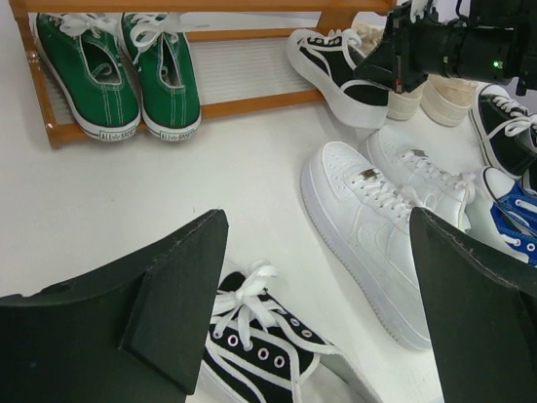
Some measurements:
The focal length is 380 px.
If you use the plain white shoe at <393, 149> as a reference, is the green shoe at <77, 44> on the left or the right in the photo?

left

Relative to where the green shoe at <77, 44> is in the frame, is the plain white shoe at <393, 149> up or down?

down

